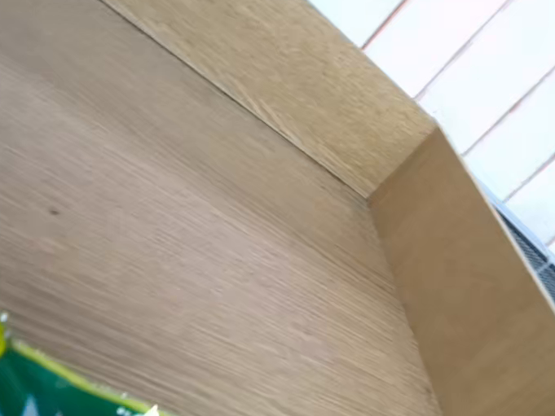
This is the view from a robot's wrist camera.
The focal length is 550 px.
For point <322, 155> versus point <161, 349>, closer to the camera is point <161, 349>.
The distance of point <455, 155> from point <61, 241> is about 10.6 inches.
As far as I can tell, point <177, 340> is 7.6 inches from the camera.
Point <61, 241> sits 7.5 inches from the camera.
The estimated distance from point <161, 349> to point <322, 155> is 9.5 inches.
